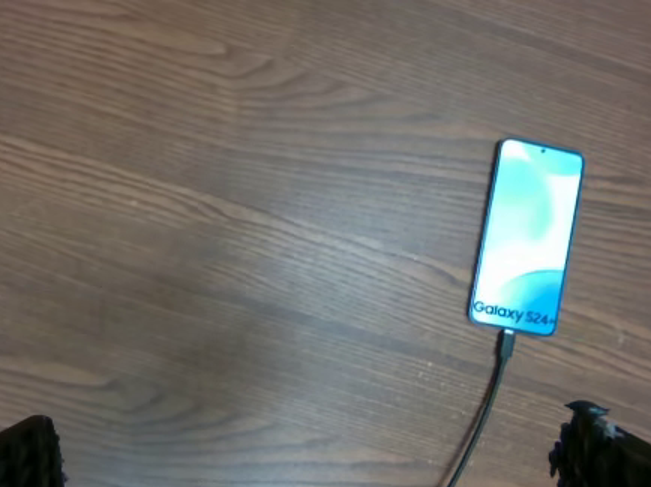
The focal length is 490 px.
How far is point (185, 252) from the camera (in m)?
0.39
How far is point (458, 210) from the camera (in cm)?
40.7
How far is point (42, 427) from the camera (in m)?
0.09
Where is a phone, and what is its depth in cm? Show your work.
Position in the image: (539, 170)
Edge pixels: (510, 328), (544, 143)
Apparent span = sqrt((544 - 510)^2 + (328 - 143)^2) = 188 px
Actual span ≈ 15.6 cm
Distance from the camera = focal length * actual span / apparent span = 490 * 15.6 / 188 = 40.7 cm
